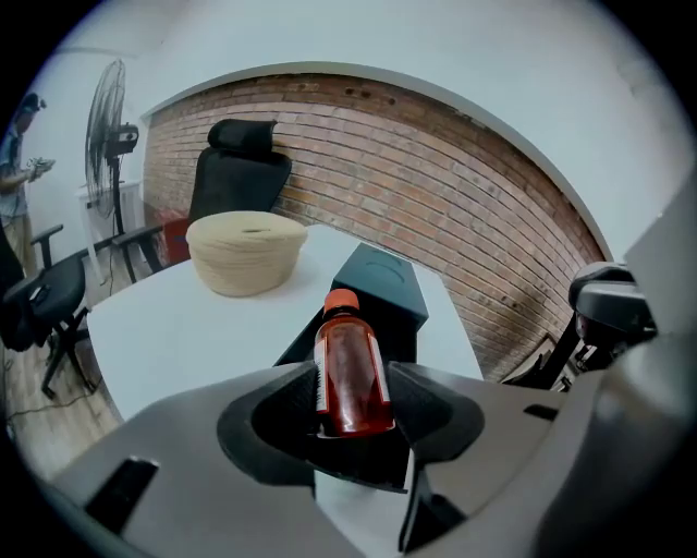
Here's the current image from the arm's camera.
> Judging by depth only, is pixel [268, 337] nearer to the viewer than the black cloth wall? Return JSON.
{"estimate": null}
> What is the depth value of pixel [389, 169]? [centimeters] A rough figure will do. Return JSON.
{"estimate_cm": 61}
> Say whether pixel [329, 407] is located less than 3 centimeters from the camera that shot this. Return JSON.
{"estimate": false}
